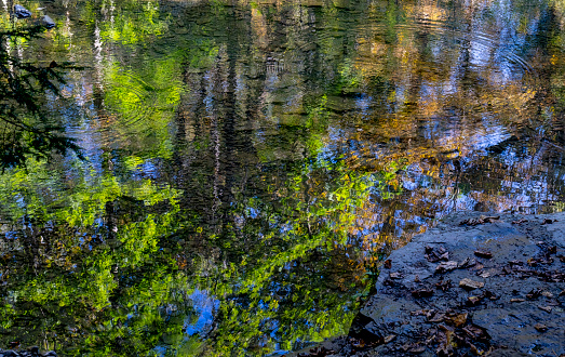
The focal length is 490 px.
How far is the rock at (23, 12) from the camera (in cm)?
1054.7
